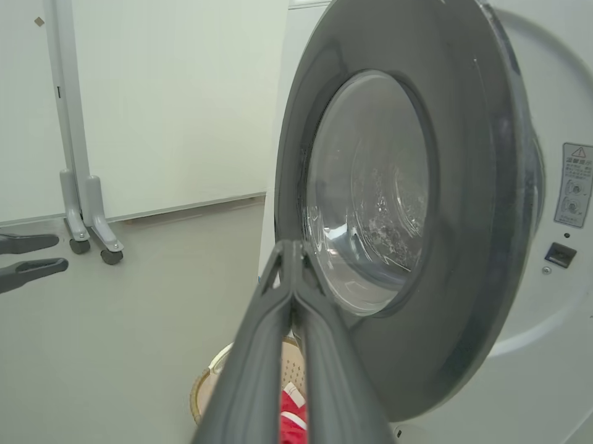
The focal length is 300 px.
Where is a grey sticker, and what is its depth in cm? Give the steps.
Pixel: (577, 184)
Edges: (570, 225), (581, 144)
Apparent size = √((581 - 570)² + (225 - 144)²) = 82 px
Physical size ≈ 7.7 cm
Depth = focal length · physical size / apparent size = 300 · 7.7 / 82 = 28.2 cm
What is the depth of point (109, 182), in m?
1.003
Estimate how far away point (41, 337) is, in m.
0.659
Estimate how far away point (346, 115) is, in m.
0.455
